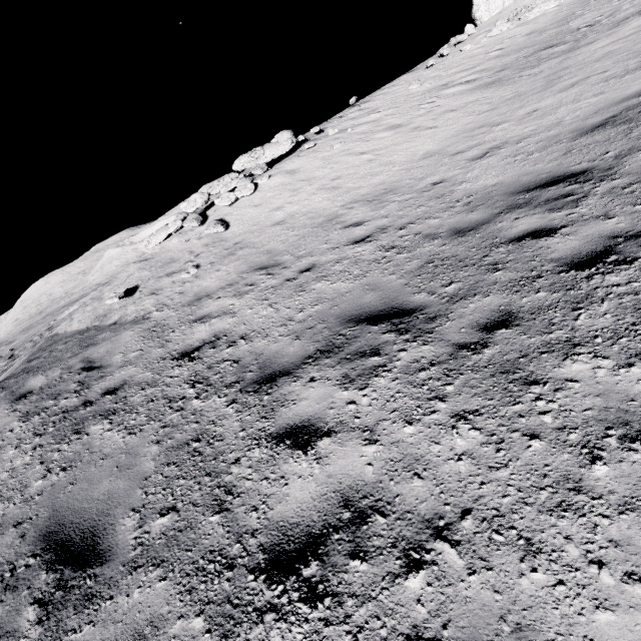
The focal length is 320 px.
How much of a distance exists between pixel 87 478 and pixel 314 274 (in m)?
4.63

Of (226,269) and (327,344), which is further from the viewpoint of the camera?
(226,269)

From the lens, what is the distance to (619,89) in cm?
762

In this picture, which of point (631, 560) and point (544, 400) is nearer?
point (631, 560)

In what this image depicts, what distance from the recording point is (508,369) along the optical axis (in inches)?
110

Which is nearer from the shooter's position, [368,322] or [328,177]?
[368,322]

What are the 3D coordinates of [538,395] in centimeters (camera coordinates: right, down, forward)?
(170, 58, 251)

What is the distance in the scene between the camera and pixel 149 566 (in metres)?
2.66

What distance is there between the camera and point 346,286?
557 cm

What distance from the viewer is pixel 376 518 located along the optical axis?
7.52 feet

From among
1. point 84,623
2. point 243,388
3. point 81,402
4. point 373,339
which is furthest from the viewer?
point 81,402

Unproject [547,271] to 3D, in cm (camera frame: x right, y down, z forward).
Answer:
(259, -55, 365)

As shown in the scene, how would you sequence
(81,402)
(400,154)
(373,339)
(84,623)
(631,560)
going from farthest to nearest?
(400,154) → (81,402) → (373,339) → (84,623) → (631,560)

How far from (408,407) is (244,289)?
4.95 m

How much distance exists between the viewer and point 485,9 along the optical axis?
23.7m

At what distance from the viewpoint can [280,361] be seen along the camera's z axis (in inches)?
176

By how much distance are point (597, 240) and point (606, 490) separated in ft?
10.2

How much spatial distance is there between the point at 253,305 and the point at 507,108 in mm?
10496

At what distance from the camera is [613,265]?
329 centimetres

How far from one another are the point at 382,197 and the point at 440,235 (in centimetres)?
347

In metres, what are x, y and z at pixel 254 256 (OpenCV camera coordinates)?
(-1.74, -1.69, 8.49)

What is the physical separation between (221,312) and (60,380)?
3385 millimetres

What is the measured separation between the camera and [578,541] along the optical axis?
1.76m
